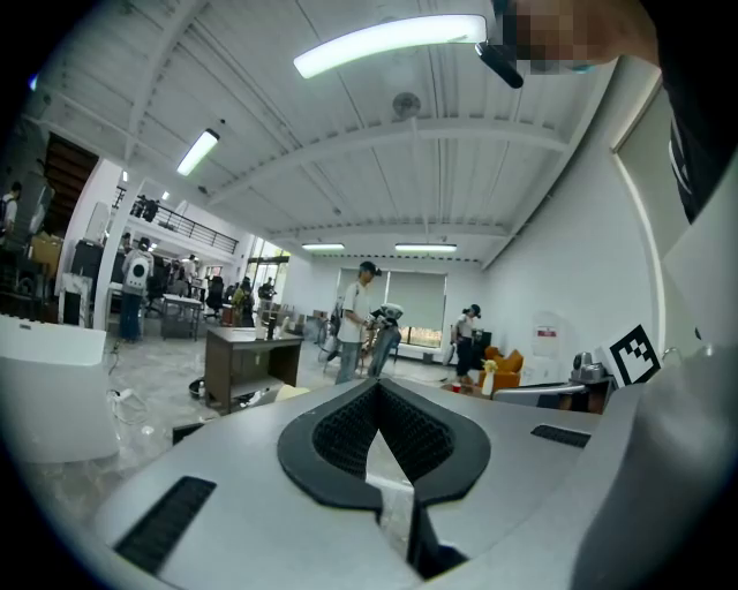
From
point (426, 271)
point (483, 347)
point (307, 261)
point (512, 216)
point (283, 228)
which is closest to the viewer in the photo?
point (512, 216)

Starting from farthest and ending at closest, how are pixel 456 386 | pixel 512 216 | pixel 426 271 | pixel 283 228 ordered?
1. pixel 426 271
2. pixel 283 228
3. pixel 512 216
4. pixel 456 386

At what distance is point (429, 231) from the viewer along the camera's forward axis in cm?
289.1

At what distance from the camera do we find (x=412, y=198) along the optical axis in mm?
2373

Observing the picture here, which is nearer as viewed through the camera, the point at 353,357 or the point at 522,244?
the point at 353,357

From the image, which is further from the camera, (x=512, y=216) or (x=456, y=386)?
(x=512, y=216)

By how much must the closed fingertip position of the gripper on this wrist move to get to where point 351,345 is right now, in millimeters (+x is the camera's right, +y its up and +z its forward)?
(-231, -455, 1586)

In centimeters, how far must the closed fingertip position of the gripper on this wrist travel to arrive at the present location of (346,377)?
180.3

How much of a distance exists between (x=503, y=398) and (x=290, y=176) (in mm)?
2997

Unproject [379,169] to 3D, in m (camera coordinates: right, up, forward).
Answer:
(0.081, 1.560, 1.910)

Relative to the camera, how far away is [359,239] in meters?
4.05

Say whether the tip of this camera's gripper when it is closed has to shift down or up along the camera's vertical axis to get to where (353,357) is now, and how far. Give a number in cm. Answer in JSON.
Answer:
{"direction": "down", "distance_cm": 59.5}

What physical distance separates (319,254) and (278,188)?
121.18 inches

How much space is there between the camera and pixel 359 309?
1.74m

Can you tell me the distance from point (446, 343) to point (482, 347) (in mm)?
1081

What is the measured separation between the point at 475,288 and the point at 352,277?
3508mm

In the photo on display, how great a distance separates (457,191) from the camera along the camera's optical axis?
205.1 cm

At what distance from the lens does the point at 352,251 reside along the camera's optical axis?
16.223ft

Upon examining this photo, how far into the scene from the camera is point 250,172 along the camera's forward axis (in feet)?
6.34

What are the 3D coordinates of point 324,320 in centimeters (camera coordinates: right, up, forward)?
(-140.7, -76.6, 489.4)

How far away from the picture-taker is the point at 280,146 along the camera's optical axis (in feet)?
5.17

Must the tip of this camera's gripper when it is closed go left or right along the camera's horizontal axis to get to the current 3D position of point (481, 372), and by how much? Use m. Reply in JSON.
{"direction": "right", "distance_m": 1.384}

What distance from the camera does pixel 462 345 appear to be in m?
2.63

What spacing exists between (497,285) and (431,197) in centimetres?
249.0

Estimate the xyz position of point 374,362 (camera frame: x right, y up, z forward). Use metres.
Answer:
(0.012, -1.089, 2.680)

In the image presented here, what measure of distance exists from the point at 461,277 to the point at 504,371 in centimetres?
292.7

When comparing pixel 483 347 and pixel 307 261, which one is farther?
pixel 307 261
